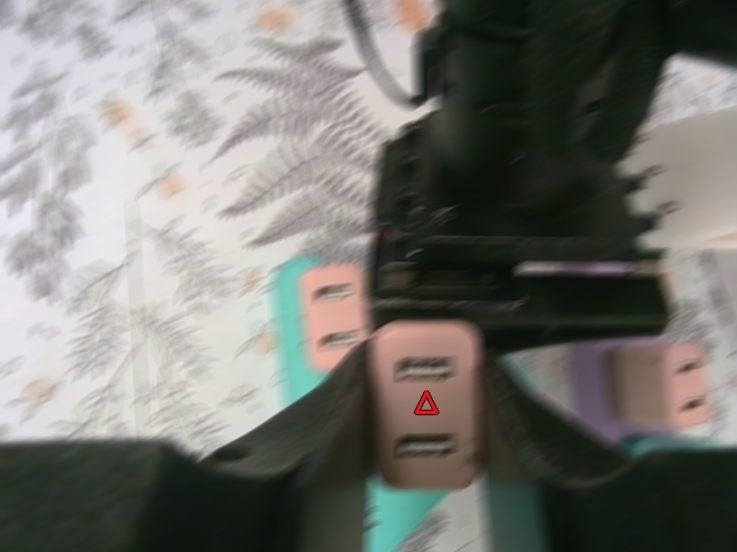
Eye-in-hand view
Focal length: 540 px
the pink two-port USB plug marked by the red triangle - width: 0.019 meters
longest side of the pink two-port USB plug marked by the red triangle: 0.039 meters
